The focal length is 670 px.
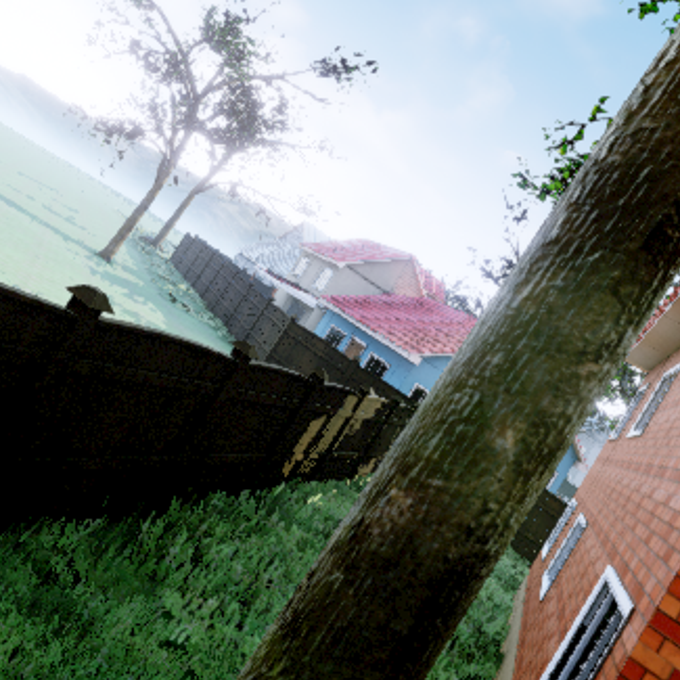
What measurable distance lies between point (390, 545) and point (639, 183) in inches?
70.5

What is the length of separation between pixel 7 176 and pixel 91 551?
36815 mm

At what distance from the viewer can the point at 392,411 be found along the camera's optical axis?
17.4 metres

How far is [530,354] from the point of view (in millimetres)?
2740

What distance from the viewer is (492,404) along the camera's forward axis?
2.78 m

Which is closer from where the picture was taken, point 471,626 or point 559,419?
point 559,419

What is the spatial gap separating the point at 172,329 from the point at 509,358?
2124 centimetres

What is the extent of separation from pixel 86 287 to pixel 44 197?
38.5m

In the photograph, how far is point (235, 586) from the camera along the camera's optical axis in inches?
321

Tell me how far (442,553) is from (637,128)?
1.91 meters

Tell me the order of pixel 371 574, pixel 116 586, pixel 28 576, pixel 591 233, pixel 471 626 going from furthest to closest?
pixel 471 626 → pixel 116 586 → pixel 28 576 → pixel 371 574 → pixel 591 233

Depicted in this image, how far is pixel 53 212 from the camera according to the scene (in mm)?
35348

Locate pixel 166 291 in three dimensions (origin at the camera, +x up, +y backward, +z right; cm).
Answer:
(246, -3189, -821)

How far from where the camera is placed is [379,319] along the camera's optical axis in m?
31.2

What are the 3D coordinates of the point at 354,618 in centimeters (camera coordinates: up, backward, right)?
(-111, -289, 6)

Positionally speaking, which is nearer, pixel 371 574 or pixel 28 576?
pixel 371 574

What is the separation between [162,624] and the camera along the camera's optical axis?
21.9 ft

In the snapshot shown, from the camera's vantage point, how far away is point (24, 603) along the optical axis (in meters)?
5.84

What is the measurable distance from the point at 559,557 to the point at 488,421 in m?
11.0

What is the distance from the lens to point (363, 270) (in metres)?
44.6

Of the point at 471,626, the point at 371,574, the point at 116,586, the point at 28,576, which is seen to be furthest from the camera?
the point at 471,626

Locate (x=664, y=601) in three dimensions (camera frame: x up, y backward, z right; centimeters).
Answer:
(-170, -464, 216)

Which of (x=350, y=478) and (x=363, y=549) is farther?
(x=350, y=478)
